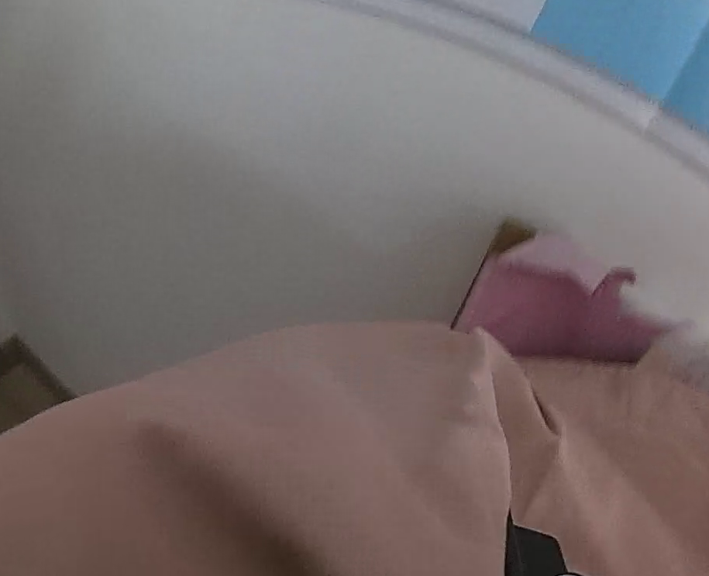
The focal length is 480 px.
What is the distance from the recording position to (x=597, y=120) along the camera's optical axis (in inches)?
7.95

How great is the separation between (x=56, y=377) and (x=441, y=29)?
1005 mm

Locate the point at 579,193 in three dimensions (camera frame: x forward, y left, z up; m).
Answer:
(0.222, -0.111, 0.052)

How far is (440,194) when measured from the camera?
0.877 ft

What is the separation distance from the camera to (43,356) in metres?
0.886

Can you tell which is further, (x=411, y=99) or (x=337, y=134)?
(x=337, y=134)

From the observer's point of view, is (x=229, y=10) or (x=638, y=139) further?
(x=229, y=10)

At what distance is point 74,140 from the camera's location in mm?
451

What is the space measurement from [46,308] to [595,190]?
84.6cm

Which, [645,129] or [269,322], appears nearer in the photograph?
[645,129]

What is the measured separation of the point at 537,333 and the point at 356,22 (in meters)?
0.203

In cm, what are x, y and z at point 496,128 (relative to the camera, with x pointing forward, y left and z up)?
(23.3, -6.9, 8.5)

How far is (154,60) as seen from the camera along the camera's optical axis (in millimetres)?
340

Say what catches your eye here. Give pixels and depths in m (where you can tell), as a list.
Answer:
- pink bed sheet (563, 319): 0.231 m
- large peach-pink garment (215, 543)

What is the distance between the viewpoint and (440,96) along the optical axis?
0.241 m

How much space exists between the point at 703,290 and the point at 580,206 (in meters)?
0.080

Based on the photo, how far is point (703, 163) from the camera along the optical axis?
0.586 feet

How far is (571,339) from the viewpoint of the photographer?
232 mm
